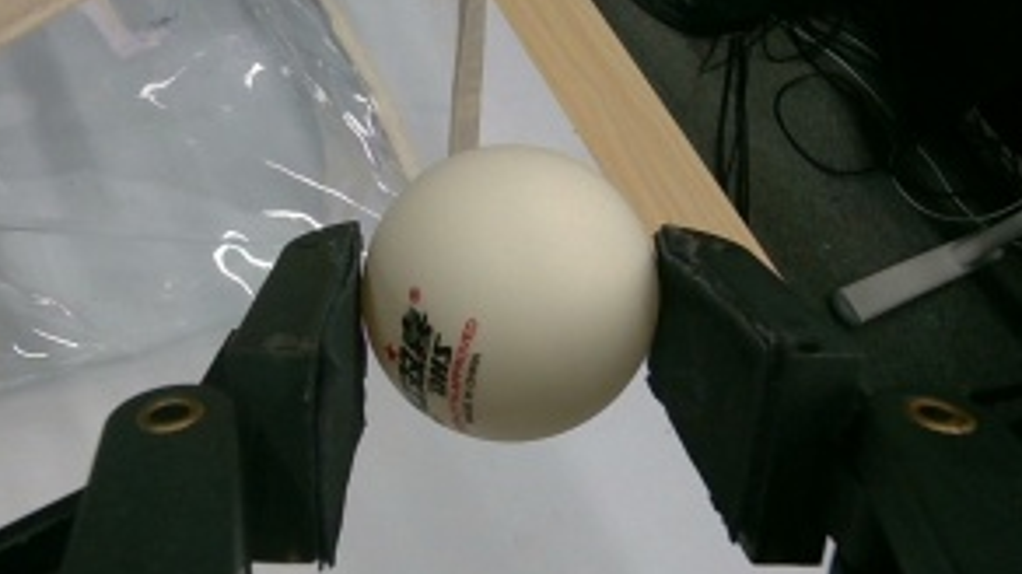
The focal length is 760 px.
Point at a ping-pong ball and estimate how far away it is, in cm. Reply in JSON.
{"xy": [512, 285], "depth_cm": 8.3}
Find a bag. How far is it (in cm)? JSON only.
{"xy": [85, 78], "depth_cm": 34.6}
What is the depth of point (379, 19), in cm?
42.2
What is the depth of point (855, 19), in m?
1.76
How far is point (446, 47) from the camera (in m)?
0.43
